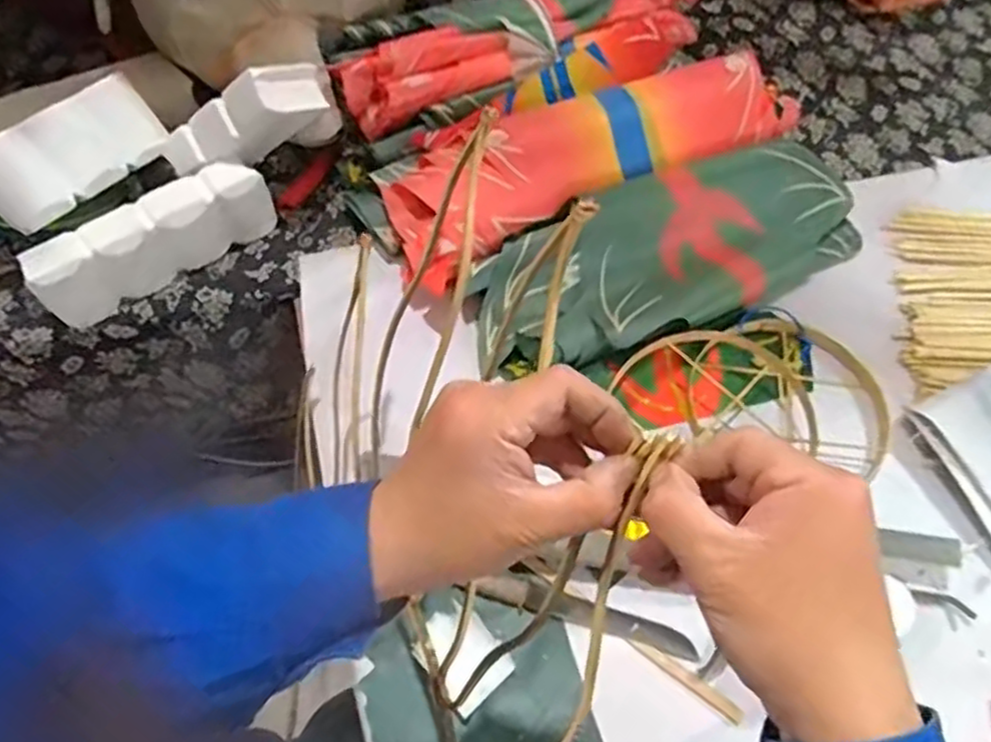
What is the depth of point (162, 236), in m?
0.806
